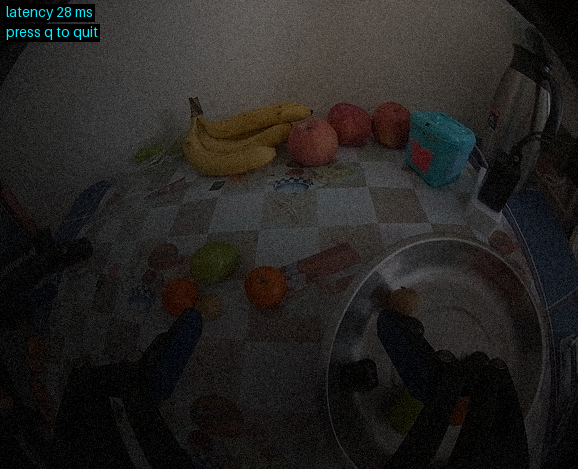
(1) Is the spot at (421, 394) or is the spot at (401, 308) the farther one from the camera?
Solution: Of the spot at (421, 394) and the spot at (401, 308), the camera is farther from the spot at (401, 308).
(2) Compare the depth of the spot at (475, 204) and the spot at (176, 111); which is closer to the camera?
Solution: Comparing how far the spot at (475, 204) and the spot at (176, 111) are from the camera, the nearer is the spot at (475, 204).
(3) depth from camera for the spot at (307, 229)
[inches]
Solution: The range from the camera to the spot at (307, 229) is 9.4 inches.
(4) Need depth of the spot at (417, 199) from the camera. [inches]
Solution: The spot at (417, 199) lies at roughly 9.6 inches from the camera.
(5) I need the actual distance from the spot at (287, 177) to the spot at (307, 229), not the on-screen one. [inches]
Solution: As the crow flies, the spot at (287, 177) to the spot at (307, 229) is 3.9 inches.
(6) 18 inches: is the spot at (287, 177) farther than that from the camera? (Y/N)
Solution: N.
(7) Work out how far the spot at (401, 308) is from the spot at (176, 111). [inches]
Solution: A straight line from the spot at (401, 308) to the spot at (176, 111) would be 20.1 inches long.
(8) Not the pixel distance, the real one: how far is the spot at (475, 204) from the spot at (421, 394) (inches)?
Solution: From the spot at (475, 204) to the spot at (421, 394) it is 9.7 inches.
